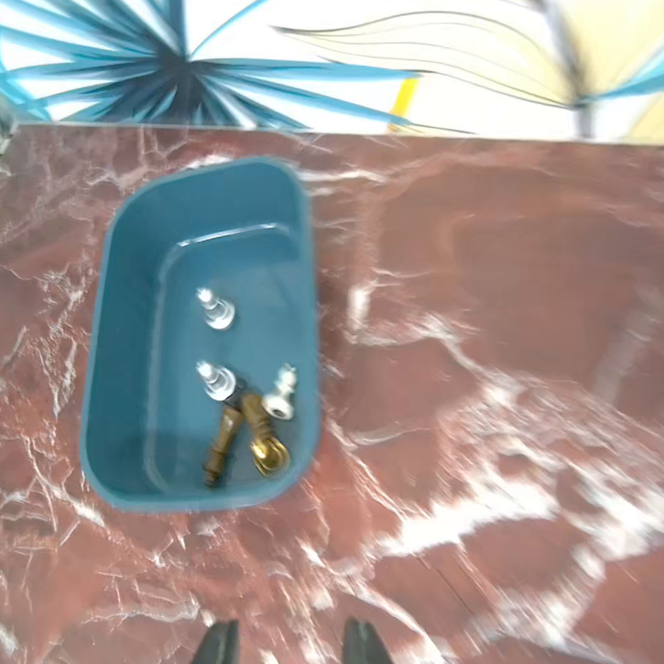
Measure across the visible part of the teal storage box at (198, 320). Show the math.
True span ~ 25.3 cm
Edge pixels: (196, 169), (201, 511)
Apparent span = sqrt((201 - 196)**2 + (511 - 169)**2) = 342 px
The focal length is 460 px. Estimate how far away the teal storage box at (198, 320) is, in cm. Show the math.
Depth = focal length * true span / apparent span = 460 * 25.3 / 342 = 34.0 cm
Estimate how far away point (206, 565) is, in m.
0.331
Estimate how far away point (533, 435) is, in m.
0.306
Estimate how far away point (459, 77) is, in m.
0.377
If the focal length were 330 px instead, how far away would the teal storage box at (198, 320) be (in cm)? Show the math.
Depth = focal length * true span / apparent span = 330 * 25.3 / 342 = 24.4 cm
